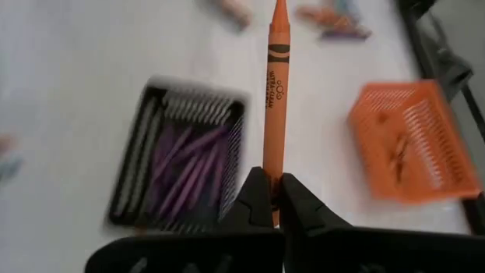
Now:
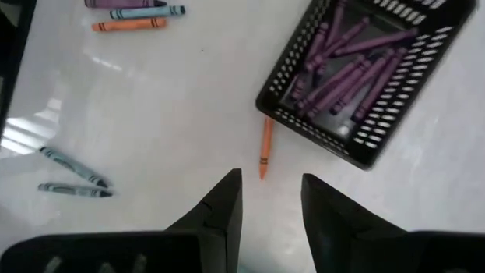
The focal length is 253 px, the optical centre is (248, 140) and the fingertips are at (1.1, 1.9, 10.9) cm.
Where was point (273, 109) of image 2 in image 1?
[130, 224]
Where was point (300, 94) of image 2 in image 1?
[151, 207]
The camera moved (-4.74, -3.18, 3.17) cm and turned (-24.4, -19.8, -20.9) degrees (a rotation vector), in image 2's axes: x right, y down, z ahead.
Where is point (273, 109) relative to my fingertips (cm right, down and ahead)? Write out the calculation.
Match in image 1: (130, 224)
Lens distortion: small
Corrected for the turn = (130, 224) rotated by (24.4, 19.8, 20.9) degrees = (225, 85)
Parallax in x = 225 - 273 = -48 px
Pixels from centre = 225 - 248 = -23 px
Depth = (focal length * move right - pixels from centre * move ahead) / parallax = (253 * (-4.74) - (-23) * 3.17) / (-48) = (-1199.22 - (-72.91)) / (-48) = -1126.31 / (-48) = 23.5 cm
Right of the camera = (x - centre x) * depth / focal length = (273 - 248) * 23.5 / 253 = 2.3 cm
Down from the camera = (y - centre y) * depth / focal length = (109 - 140) * 23.5 / 253 = -2.9 cm
Offset = (right, down, depth) - fingertips = (2.3, -2.9, 23.5) - (1.1, 1.9, 10.9) = (1.2, -4.8, 12.6) cm
Between the fingers? no
